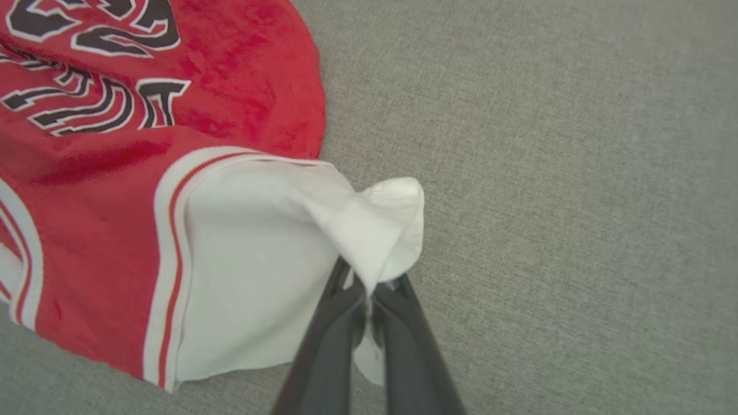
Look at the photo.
The picture puts the spot at (104, 131) at a depth of 16.5cm.
Relative to the camera, the spot at (708, 215) sits at a depth of 18.3cm.
The range from the camera to the spot at (694, 18) is 23.4cm.
Along the camera's viewing axis, the spot at (52, 216) is 15.7cm out.
The straight-line distance between the spot at (50, 290) and the spot at (708, 55) is 40.2cm.
Between the spot at (50, 290) and the spot at (712, 98), the one that lies farther from the camera is the spot at (712, 98).
The distance from the camera to the spot at (708, 55) comes out to 22.1cm.
Straight-line distance, the spot at (52, 216) to the spot at (708, 215): 33.2cm.
